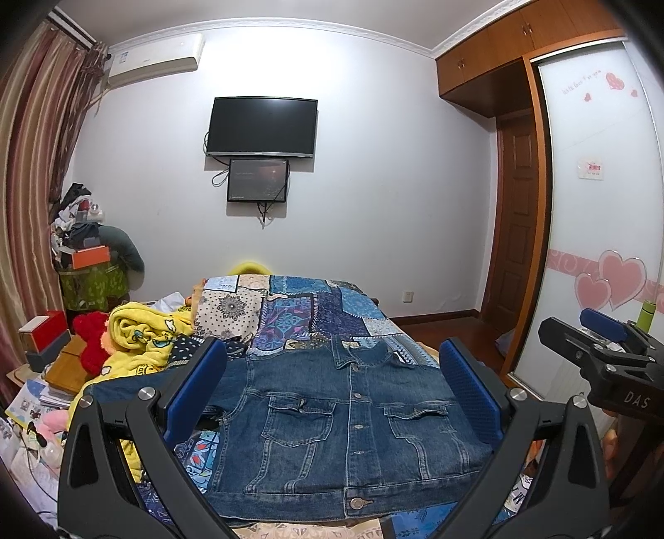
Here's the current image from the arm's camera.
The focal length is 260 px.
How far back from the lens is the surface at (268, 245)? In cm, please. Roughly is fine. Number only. 170
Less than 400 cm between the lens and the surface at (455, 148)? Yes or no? Yes
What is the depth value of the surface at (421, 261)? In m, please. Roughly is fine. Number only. 2.01
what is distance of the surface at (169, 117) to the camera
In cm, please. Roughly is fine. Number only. 129
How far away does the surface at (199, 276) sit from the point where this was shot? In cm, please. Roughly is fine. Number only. 163
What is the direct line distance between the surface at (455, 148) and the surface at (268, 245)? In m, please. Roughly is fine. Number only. 1.76
